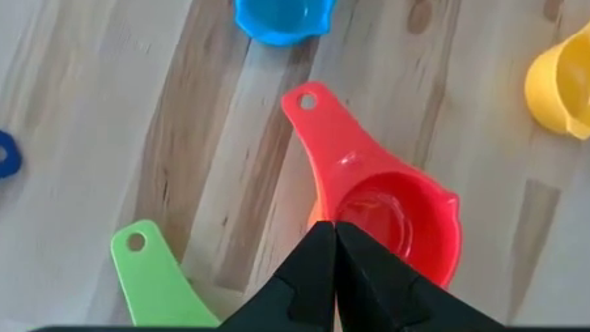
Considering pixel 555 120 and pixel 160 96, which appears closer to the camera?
pixel 160 96

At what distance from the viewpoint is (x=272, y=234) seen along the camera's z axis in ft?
0.911

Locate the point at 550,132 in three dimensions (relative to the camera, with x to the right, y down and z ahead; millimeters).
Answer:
(197, -26, 323)

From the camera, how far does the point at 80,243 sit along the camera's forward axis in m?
0.255

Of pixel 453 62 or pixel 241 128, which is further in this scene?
pixel 453 62

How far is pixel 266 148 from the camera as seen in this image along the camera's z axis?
281 millimetres

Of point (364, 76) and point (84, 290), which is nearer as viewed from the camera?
point (84, 290)

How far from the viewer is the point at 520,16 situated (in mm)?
325

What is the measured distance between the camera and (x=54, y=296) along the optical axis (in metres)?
0.251

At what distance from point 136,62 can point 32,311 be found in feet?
0.533

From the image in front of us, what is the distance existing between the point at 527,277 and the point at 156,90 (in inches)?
11.63

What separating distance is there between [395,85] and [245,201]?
0.134 metres

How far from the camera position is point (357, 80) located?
0.972 ft

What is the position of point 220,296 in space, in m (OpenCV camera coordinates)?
(-0.047, 0.083, 0.269)

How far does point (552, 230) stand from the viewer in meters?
0.318

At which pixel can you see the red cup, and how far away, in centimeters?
(394, 211), 27.2 centimeters

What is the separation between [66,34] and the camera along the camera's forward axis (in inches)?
10.30

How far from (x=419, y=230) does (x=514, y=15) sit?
0.191 m
